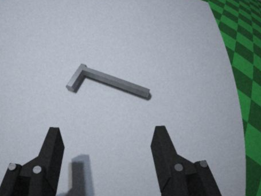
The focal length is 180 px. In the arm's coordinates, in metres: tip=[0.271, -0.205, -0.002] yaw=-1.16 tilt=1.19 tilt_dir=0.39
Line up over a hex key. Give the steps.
Hex key: at (105, 80)
Going straight down, the gripper lands at: (105, 150)
Error right in the image ≈ 0.001 m
Error up in the image ≈ 0.067 m
Image right, in the arm's axes = (cos(yaw), sin(yaw)) = (cos(-1.16), sin(-1.16)) = (0.399, -0.917)
Image up, in the arm's axes = (-sin(yaw), cos(yaw)) = (0.917, 0.399)
Move = error right · image right + error up · image up = 0.001 · (0.399, -0.917) + 0.067 · (0.917, 0.399) = (0.062, 0.026) m
Target = tip + move = (0.271, -0.205) + (0.062, 0.026) = (0.333, -0.179) m
Length of the move = √(0.062² + 0.026²) = 0.067 m
Already lined up (within 0.02 m)? 0.067 ≥ 0.02, so no
